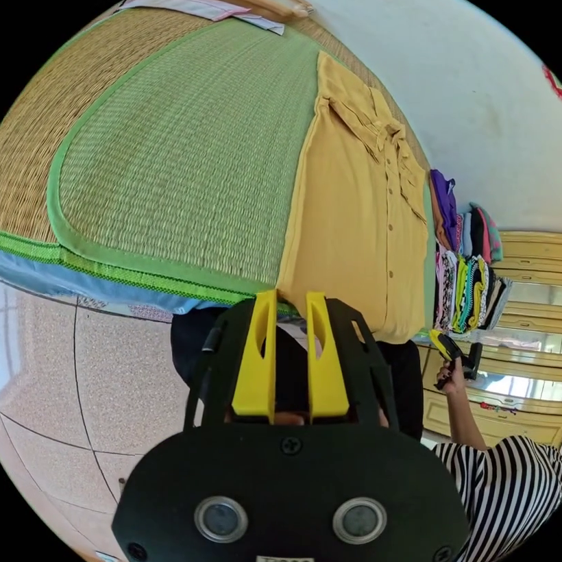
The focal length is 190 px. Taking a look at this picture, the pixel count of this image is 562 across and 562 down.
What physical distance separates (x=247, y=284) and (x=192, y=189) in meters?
0.13

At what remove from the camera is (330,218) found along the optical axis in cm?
31.4

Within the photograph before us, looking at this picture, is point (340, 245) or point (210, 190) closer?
point (210, 190)

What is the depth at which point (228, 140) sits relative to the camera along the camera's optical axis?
21.7 centimetres

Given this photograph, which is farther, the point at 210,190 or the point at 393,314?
the point at 393,314

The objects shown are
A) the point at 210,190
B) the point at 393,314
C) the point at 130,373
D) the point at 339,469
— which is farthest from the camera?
the point at 130,373

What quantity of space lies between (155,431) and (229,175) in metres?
1.13

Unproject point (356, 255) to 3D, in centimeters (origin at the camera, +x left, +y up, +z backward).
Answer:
(-14.4, 5.2, -35.2)

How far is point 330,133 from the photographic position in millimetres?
322

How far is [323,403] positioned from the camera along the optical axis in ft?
0.19

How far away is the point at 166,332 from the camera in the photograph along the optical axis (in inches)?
28.93

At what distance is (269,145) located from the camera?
0.837 ft

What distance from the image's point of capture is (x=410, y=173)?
0.62 metres

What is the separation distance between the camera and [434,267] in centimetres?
89.3

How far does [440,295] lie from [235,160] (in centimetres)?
120.9

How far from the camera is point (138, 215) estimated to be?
0.16 metres

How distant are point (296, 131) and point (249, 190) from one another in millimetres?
173

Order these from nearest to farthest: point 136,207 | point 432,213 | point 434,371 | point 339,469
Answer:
point 339,469 → point 136,207 → point 432,213 → point 434,371

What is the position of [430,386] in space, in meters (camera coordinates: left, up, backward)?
(-1.516, -1.039, -1.382)

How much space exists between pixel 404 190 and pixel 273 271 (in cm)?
61.5

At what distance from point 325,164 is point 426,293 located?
32.81 inches

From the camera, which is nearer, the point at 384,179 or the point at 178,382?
the point at 384,179

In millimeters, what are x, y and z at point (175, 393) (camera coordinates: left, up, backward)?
(511, -515, -736)
